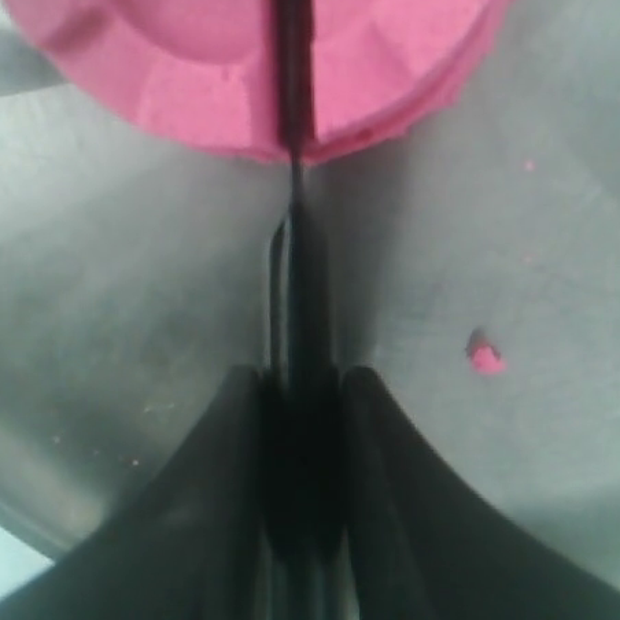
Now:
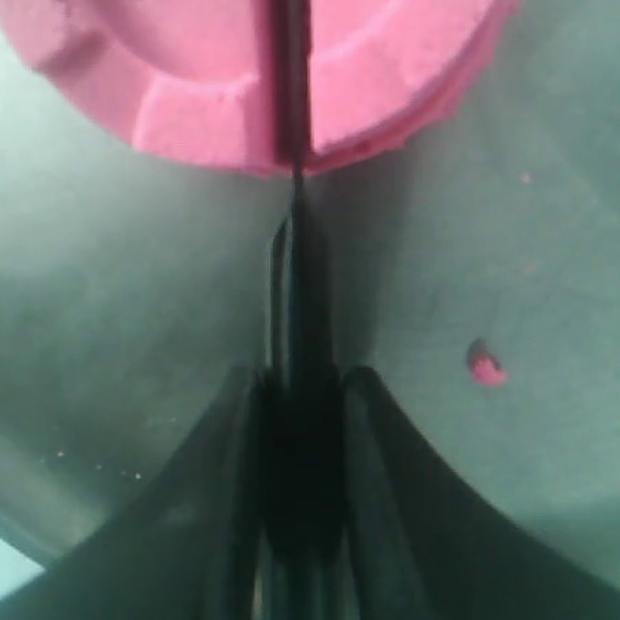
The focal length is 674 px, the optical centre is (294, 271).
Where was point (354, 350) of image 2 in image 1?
[353, 339]
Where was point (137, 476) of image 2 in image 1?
[135, 463]
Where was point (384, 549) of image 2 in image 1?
on the gripper
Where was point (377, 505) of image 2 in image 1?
on the gripper
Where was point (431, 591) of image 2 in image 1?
on the gripper
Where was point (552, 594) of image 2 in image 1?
on the gripper
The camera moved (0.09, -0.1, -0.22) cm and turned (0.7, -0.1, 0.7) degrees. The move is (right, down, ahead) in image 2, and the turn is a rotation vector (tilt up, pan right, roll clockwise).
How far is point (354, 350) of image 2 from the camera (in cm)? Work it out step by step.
In image 1: (353, 339)
Lens distortion: small
Corrected for the turn = (353, 339) rotated by (-0.7, 0.1, -0.7) degrees = (355, 347)
Disparity in y = 347 - 350 = -3 px, too small to triangulate
Estimated depth ≈ 12.3 cm
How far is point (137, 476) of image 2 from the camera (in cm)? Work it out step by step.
In image 1: (135, 463)
Lens distortion: small
Corrected for the turn = (135, 463) rotated by (-0.7, 0.1, -0.7) degrees = (138, 474)
Disparity in y = 474 - 476 = -2 px, too small to triangulate
Estimated depth ≈ 13.2 cm
